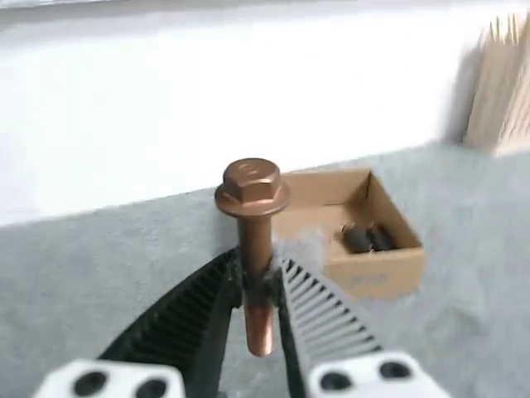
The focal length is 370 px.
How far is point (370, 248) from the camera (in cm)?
38.2
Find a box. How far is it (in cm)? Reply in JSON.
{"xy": [328, 201], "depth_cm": 45.5}
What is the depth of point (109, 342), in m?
0.31
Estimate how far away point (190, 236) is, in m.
0.43
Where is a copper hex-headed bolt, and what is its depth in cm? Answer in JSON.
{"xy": [252, 192], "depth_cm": 9.9}
